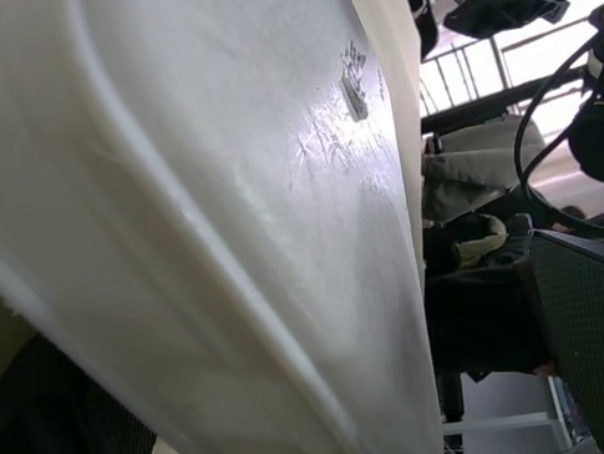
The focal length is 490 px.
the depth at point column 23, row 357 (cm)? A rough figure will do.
6
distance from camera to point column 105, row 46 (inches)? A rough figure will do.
2
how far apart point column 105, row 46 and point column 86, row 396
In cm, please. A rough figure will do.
4
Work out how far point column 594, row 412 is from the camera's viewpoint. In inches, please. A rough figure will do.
3
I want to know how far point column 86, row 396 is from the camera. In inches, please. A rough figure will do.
3
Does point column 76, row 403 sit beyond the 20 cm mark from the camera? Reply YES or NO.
NO
